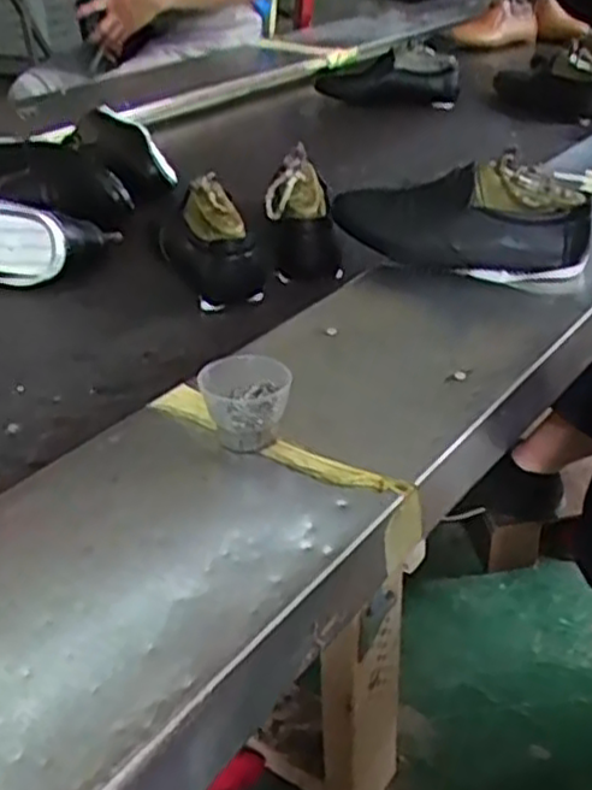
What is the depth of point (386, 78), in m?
1.506
